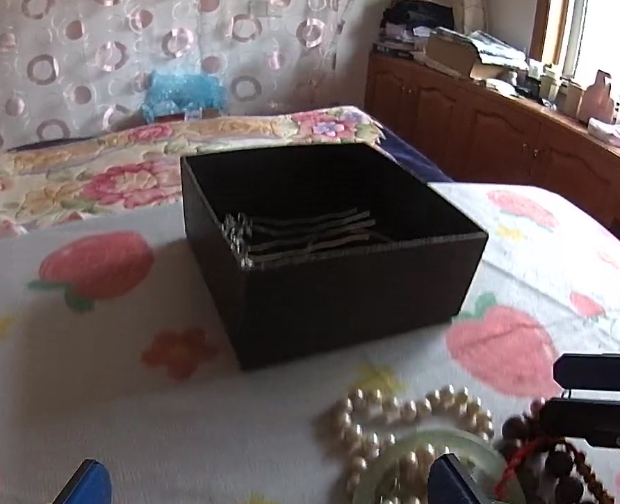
From the viewpoint of this shot, is pixel x=472, y=352 under 13 centimeters away? Answer yes or no.

no

If I'm looking through this camera, how far away is pixel x=346, y=13, in centimetres?

Looks like 198.8 centimeters.

Tell which is farther away: pixel x=5, y=424 or pixel x=516, y=87.

That's pixel x=516, y=87.

how far is it pixel x=472, y=352 to pixel x=3, y=89
In centimetres, please.

Straight line: 210.0 centimeters.

How far does pixel x=346, y=13 sit from pixel x=80, y=224, in centimetres?

About 213.8 centimeters, straight-line.

